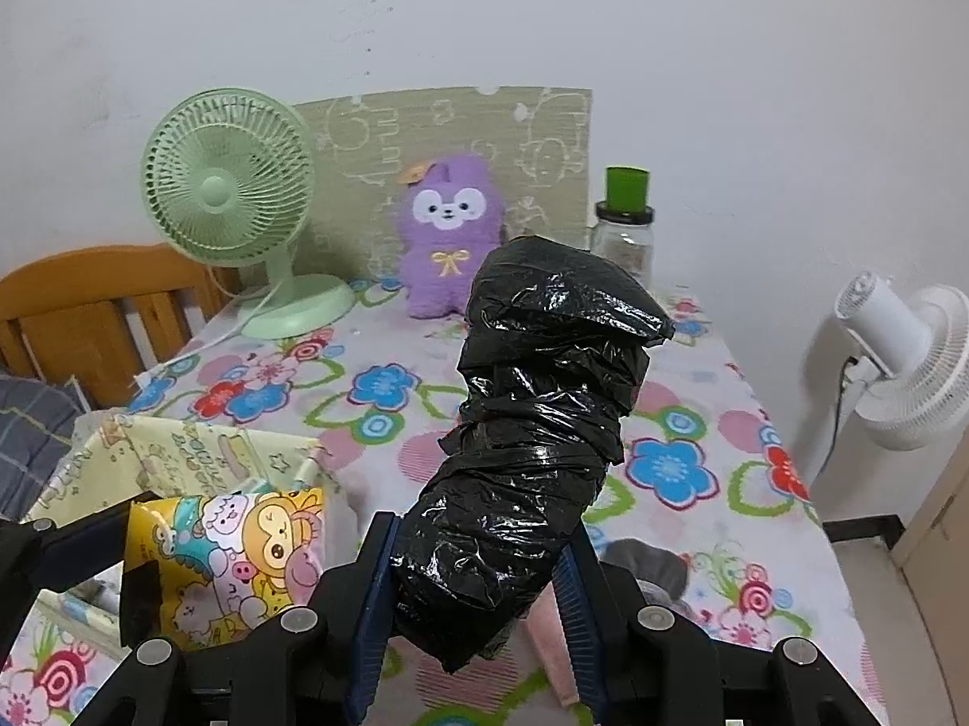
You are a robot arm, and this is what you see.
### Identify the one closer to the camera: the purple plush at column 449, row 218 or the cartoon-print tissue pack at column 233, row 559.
the cartoon-print tissue pack

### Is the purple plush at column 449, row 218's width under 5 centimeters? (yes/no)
no

